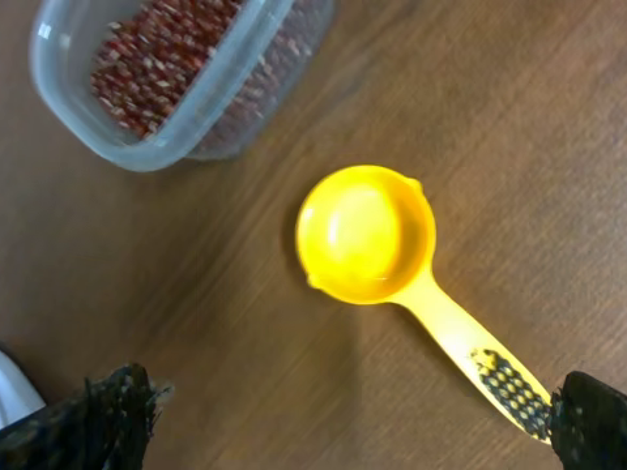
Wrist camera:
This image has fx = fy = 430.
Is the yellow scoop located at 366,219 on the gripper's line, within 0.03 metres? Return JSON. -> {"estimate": true}
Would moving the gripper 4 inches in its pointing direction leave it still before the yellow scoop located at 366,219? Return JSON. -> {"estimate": true}
